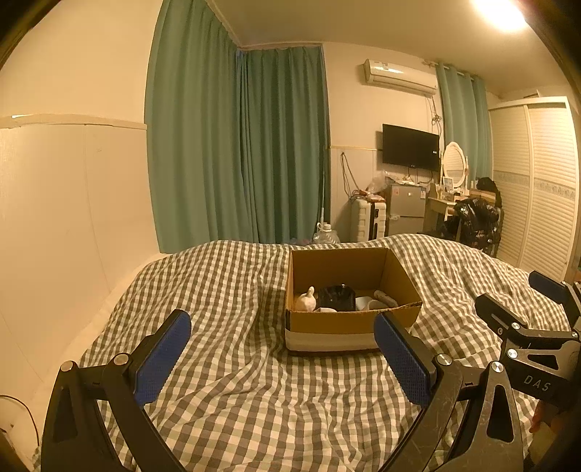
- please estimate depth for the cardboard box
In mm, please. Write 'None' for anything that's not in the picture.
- 302 millimeters
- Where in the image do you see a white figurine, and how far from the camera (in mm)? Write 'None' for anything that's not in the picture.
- [306, 300], 387 millimeters
